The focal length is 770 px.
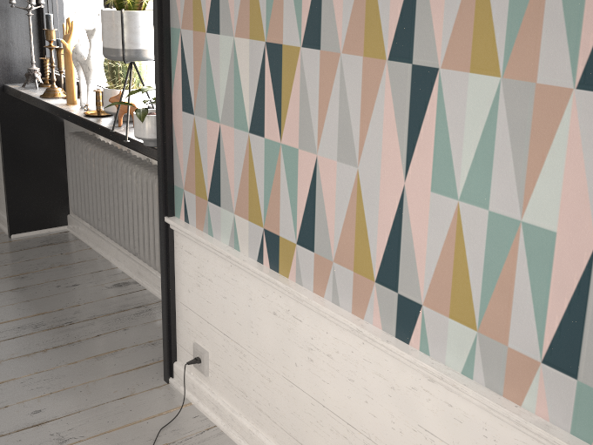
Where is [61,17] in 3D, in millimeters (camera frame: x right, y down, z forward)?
(-1182, -1031, 3886)

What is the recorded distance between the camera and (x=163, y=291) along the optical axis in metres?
2.58

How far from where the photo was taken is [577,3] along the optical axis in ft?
3.92

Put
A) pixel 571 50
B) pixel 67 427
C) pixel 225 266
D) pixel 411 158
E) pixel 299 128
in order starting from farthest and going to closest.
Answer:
pixel 67 427 > pixel 225 266 > pixel 299 128 > pixel 411 158 > pixel 571 50

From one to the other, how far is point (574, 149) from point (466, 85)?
254mm

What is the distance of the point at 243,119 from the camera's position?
206 cm

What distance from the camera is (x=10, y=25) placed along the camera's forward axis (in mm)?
3757

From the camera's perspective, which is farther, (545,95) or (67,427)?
(67,427)

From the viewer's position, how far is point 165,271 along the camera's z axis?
2.55 metres

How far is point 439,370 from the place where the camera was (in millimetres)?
1561

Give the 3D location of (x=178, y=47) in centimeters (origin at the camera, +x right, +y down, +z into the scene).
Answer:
(-35, -52, 229)

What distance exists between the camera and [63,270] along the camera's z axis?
3.64 meters

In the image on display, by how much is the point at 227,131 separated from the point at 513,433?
3.68ft

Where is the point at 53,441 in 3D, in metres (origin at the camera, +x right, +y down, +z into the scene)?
(-0.72, 0.65, 2.34)

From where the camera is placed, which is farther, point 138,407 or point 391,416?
point 138,407

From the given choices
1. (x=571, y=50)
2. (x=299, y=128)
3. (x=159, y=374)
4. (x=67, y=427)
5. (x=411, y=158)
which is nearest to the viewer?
(x=571, y=50)

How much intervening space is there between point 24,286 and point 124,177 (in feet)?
2.30

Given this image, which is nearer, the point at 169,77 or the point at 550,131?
the point at 550,131

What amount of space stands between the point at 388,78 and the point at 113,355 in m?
1.73

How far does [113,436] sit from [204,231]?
677mm

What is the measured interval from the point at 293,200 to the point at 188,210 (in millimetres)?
584

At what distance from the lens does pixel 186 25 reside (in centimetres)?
223

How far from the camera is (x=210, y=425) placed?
2.43 meters
